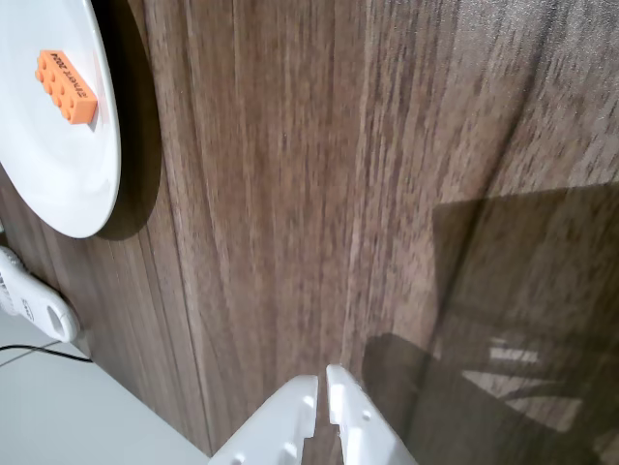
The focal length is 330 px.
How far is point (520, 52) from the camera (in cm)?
7.9
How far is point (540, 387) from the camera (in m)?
0.10
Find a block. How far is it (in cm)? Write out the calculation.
Pixel: (63, 82)
Edge pixels: (51, 97), (80, 75)
Apparent size = sqrt((80 - 51)^2 + (97 - 75)^2) = 36 px
Physical size: about 1.9 cm
Depth = focal length * physical size / apparent size = 330 * 1.9 / 36 = 17.4 cm
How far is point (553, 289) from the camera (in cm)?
9.3
